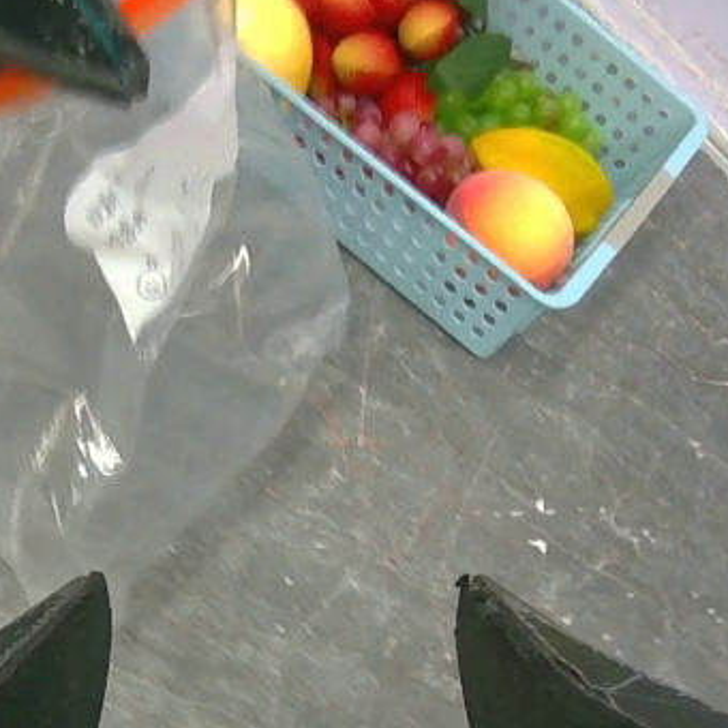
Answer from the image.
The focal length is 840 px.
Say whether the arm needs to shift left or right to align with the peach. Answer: The lateral correction needed for the peach is to the right.
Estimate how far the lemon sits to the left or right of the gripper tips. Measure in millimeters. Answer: The lateral offset of the lemon from the gripper fingertips is 6 mm left.
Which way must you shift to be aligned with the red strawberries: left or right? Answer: Relative to the gripper, the red strawberries are on the right.
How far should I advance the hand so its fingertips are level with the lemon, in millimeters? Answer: The fingertips would draw level with the lemon after a forward move of 425 mm.
